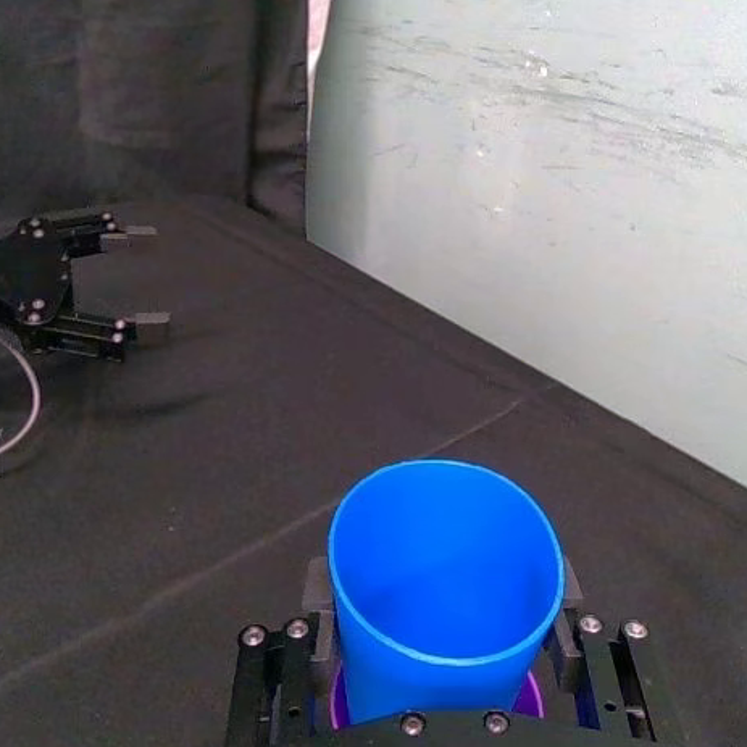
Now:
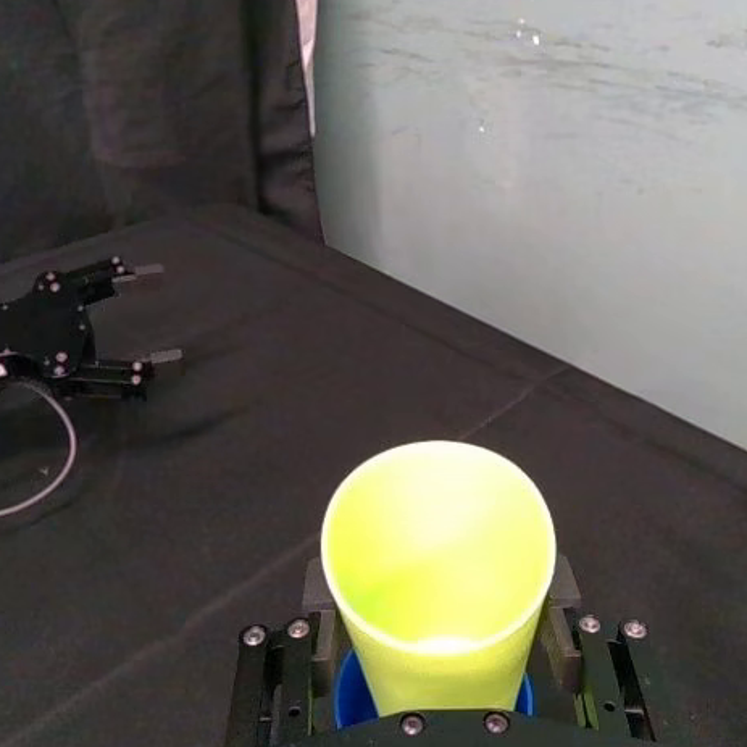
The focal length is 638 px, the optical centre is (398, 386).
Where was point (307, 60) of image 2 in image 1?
[312, 65]
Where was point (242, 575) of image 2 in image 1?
[211, 558]
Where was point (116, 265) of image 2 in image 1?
[107, 221]
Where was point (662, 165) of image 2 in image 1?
[656, 204]
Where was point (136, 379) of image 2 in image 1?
[117, 338]
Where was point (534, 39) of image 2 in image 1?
[542, 71]
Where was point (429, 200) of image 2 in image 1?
[419, 220]
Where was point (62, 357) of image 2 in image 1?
[39, 304]
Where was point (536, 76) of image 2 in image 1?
[540, 107]
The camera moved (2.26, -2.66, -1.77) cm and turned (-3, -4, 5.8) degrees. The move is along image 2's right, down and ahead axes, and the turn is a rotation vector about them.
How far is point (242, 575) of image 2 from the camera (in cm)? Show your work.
Match in image 1: (211, 558)
Lens distortion: small
With the camera's turn undone = (211, 558) rotated by (3, 4, -5.8) degrees = (277, 535)
Parallax in y = 535 - 575 = -40 px
Pixels from centre = 535 - 386 = 149 px
Depth = (focal length * move down - pixels from centre * move ahead) / parallax = (638 * (-2.66) - 149 * (-1.77)) / (-40) = (-1697.08 - (-263.73)) / (-40) = -1433.35 / (-40) = 35.8 cm
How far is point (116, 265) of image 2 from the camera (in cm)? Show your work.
Match in image 1: (107, 221)
Lens distortion: small
With the camera's turn undone = (107, 221) rotated by (3, 4, -5.8) degrees = (139, 218)
Parallax in y = 218 - 265 = -47 px
Pixels from centre = 218 - 386 = -168 px
Depth = (focal length * move down - pixels from centre * move ahead) / parallax = (638 * (-2.66) - (-168) * (-1.77)) / (-47) = (-1697.08 - 297.36) / (-47) = -1994.44 / (-47) = 42.4 cm
